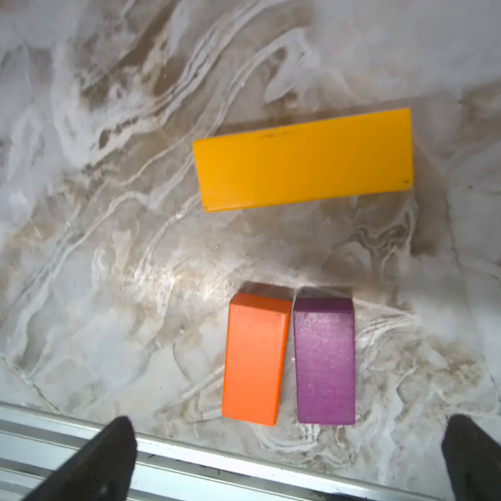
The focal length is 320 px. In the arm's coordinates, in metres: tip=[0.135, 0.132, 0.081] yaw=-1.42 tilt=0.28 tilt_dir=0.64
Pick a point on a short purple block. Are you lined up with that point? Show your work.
Short purple block: pixel (325, 360)
Going straight down, the gripper lands at: (310, 336)
Gap right in the image ≈ 0.008 m
Gap up in the image ≈ -0.011 m
Image right, in the arm's axes = (cos(yaw), sin(yaw)) = (cos(-1.42), sin(-1.42)) = (0.150, -0.989)
Image up, in the arm's axes = (-sin(yaw), cos(yaw)) = (0.989, 0.150)
Move = gap right * image right + gap up * image up = 0.008 * (0.150, -0.989) + (-0.011) * (0.989, 0.150) = (-0.010, -0.010) m
New position = tip + move = (0.135, 0.132) + (-0.010, -0.010) = (0.125, 0.122) m
Distance to move = sqrt((-0.010)^2 + (-0.010)^2) = 0.014 m
Lined up (within 0.02 m)? 0.014 < 0.02, so yes
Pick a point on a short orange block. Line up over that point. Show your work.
Short orange block: pixel (253, 358)
Going straight down, the gripper lands at: (310, 336)
Gap right in the image ≈ -0.027 m
Gap up in the image ≈ -0.013 m
Image right, in the arm's axes = (cos(yaw), sin(yaw)) = (cos(-1.42), sin(-1.42)) = (0.150, -0.989)
Image up, in the arm's axes = (-sin(yaw), cos(yaw)) = (0.989, 0.150)
Move = gap right * image right + gap up * image up = -0.027 * (0.150, -0.989) + (-0.013) * (0.989, 0.150) = (-0.017, 0.025) m
New position = tip + move = (0.135, 0.132) + (-0.017, 0.025) = (0.118, 0.157) m
Distance to move = sqrt((-0.017)^2 + 0.025^2) = 0.030 m
Lined up before moving (within 0.02 m)? 0.030 >= 0.02, so no
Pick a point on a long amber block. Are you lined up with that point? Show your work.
Long amber block: pixel (304, 158)
Going straight down, the gripper lands at: (310, 336)
Gap right in the image ≈ -0.004 m
Gap up in the image ≈ 0.075 m
Image right, in the arm's axes = (cos(yaw), sin(yaw)) = (cos(-1.42), sin(-1.42)) = (0.150, -0.989)
Image up, in the arm's axes = (-sin(yaw), cos(yaw)) = (0.989, 0.150)
Move = gap right * image right + gap up * image up = -0.004 * (0.150, -0.989) + 0.075 * (0.989, 0.150) = (0.074, 0.015) m
New position = tip + move = (0.135, 0.132) + (0.074, 0.015) = (0.209, 0.147) m
Distance to move = sqrt(0.074^2 + 0.015^2) = 0.076 m
Lined up (within 0.02 m)? 0.076 >= 0.02, so no
